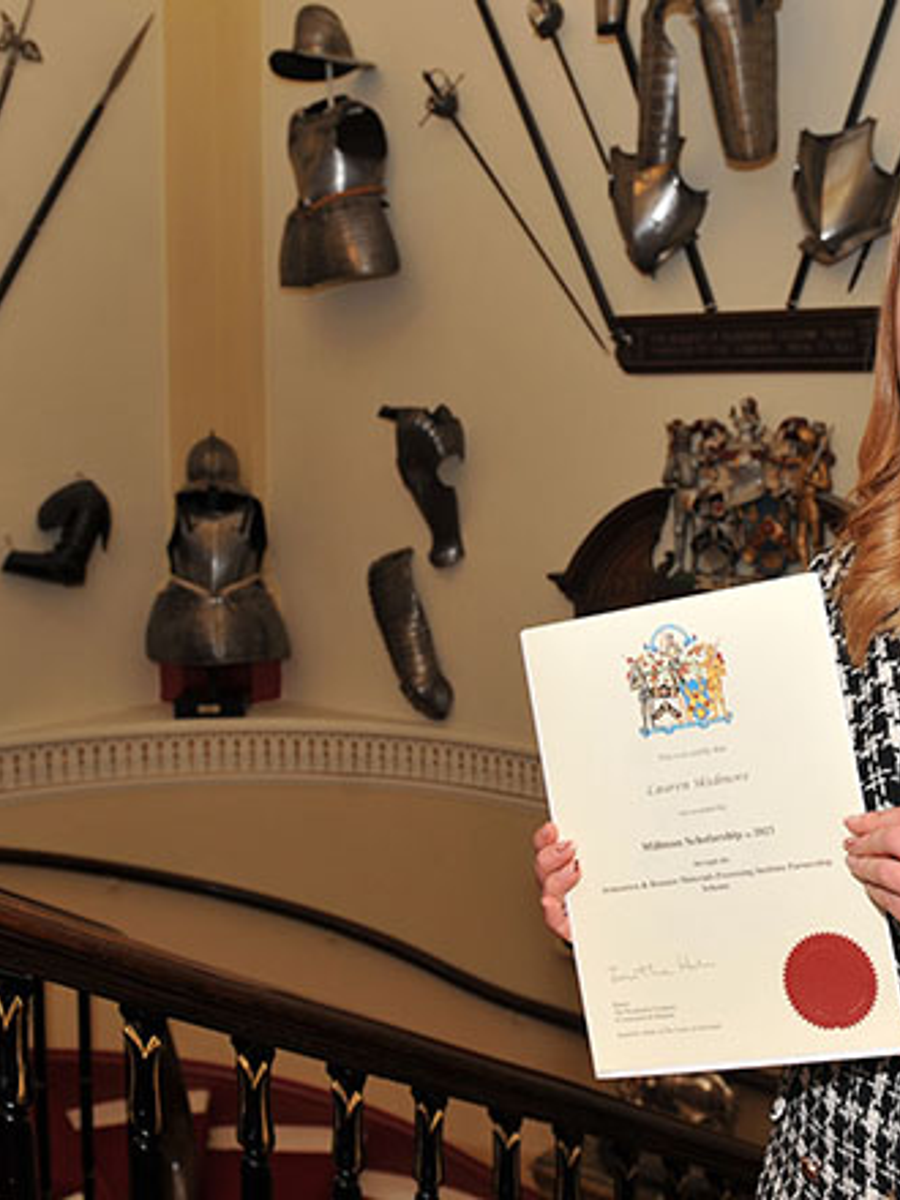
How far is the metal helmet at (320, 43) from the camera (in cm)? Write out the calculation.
Endpoints: (267, 63), (371, 63)
Real span ≈ 32.1 cm
Span in the image = 371 − 267 = 104 px
Focal length ≈ 1610 px
Depth = focal length × real span / span in the image = 1610 × 32.1 / 104 = 496.9 cm
